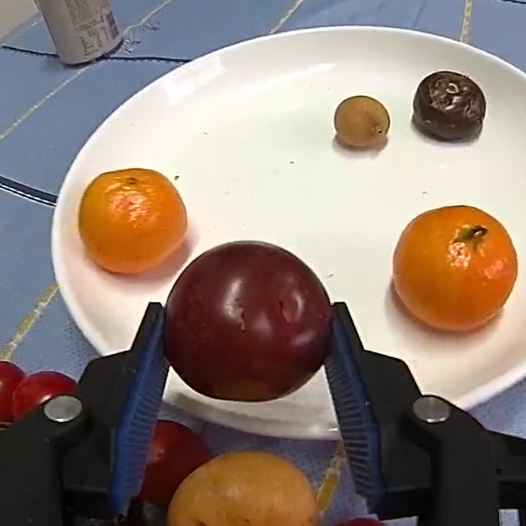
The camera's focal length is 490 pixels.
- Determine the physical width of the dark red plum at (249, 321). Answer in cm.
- 4 cm
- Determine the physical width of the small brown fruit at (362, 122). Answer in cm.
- 3 cm
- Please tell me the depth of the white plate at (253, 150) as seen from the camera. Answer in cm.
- 27 cm
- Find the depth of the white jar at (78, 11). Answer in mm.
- 389 mm
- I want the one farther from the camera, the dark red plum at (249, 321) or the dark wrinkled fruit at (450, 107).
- the dark wrinkled fruit
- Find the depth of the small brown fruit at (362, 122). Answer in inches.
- 10 in
